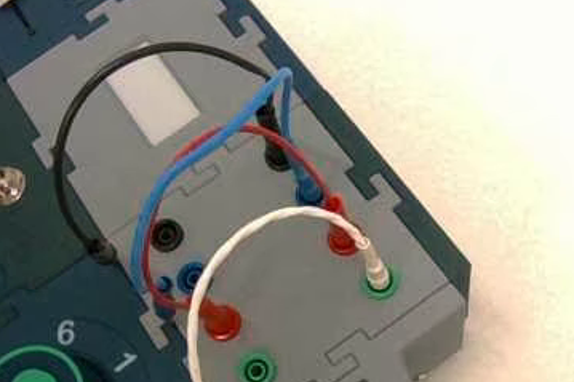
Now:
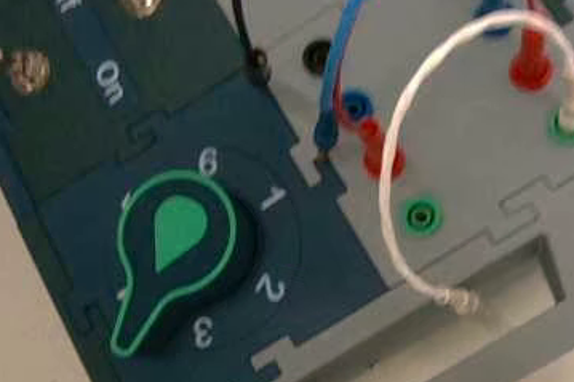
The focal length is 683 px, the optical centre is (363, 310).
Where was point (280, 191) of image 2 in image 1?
[132, 355]
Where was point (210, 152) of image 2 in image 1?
[67, 323]
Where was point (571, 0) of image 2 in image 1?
[375, 179]
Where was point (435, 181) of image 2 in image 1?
[269, 338]
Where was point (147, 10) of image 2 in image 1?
[13, 199]
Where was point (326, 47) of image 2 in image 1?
[170, 226]
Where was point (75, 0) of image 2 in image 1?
out of view
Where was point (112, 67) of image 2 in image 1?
out of view
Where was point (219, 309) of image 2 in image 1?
out of view
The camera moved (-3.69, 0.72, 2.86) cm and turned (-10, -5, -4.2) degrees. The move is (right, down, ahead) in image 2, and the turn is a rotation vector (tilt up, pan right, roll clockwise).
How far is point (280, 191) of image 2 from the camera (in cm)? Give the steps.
Same point in image 1: (132, 355)
Lens distortion: small
With the camera's turn undone = (132, 355) rotated by (10, 5, 4.2) degrees = (197, 221)
Shift in x = 197 − 280 = -83 px
Pixels from centre = 197 − 363 = -166 px
Depth = (focal length × move right − pixels from centre × move ahead) / shift = (683 × (-3.69) − (-166) × 2.86) / (-83) = (-2520.27 − (-474.76)) / (-83) = -2045.51 / (-83) = 24.6 cm
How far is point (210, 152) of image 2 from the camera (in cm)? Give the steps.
Same point in image 1: (67, 323)
Lens distortion: small
With the camera's turn undone = (67, 323) rotated by (10, 5, 4.2) degrees = (136, 185)
Shift in x = 136 − 210 = -74 px
Pixels from centre = 136 − 363 = -227 px
Depth = (focal length × move right − pixels from centre × move ahead) / shift = (683 × (-3.69) − (-227) × 2.86) / (-74) = (-2520.27 − (-649.22)) / (-74) = -1871.05 / (-74) = 25.3 cm
